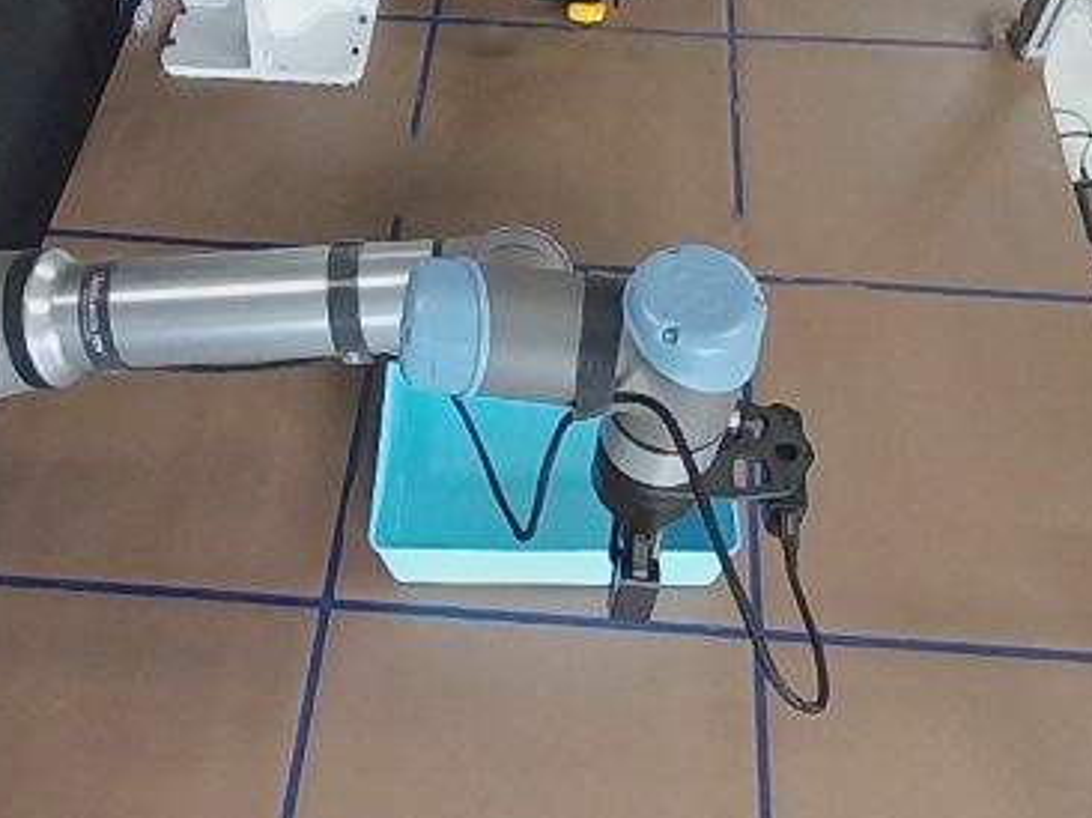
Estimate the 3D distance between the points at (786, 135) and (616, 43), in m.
0.262
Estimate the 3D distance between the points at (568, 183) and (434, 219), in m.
0.168
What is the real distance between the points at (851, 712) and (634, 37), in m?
0.876
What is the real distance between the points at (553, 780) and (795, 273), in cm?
60.1
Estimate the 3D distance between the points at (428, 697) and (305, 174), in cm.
63.3
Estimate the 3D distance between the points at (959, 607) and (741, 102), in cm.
66.6
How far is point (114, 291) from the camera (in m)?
0.719
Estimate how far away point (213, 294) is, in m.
0.715
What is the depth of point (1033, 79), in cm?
141.6
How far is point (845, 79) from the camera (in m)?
1.419
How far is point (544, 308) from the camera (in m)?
0.584
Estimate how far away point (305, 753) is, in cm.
94.9
